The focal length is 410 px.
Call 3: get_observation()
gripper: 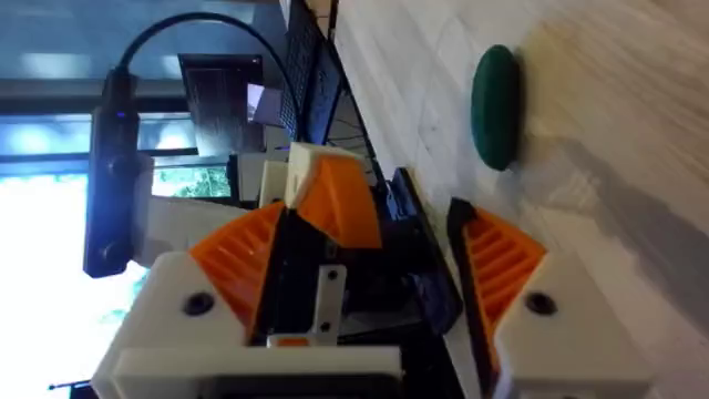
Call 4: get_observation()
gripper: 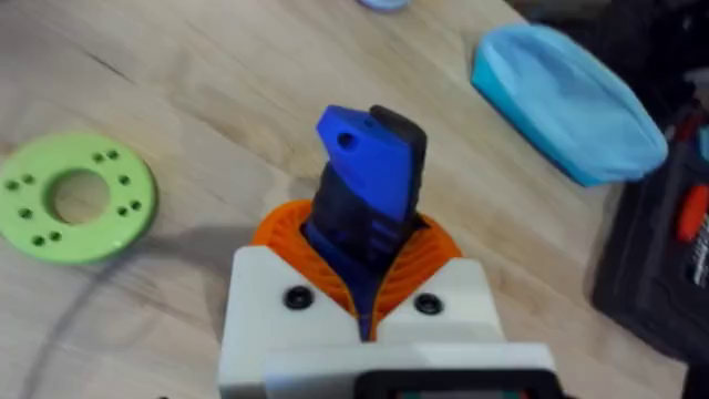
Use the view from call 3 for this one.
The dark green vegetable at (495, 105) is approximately 3.8 cm in width.
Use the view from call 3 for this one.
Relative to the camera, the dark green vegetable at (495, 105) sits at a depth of 28.8 cm.
